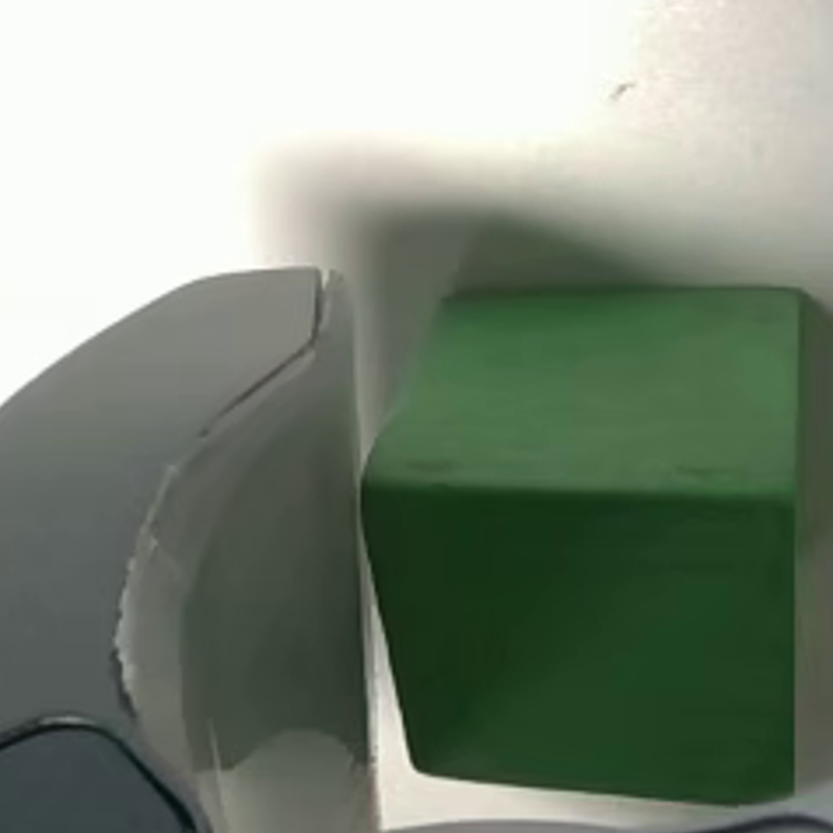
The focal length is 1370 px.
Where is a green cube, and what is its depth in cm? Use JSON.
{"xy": [582, 463], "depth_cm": 12.4}
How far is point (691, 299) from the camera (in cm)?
15.0
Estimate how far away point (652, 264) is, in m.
0.153
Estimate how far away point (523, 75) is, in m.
0.145
